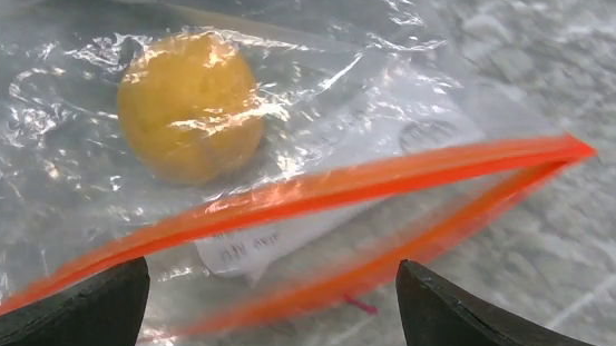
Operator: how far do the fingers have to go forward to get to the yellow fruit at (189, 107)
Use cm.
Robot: 6.4 cm.
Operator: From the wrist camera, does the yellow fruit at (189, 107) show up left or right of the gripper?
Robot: My answer: left.
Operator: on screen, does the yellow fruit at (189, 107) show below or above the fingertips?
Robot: In the image, the yellow fruit at (189, 107) is above the fingertips.
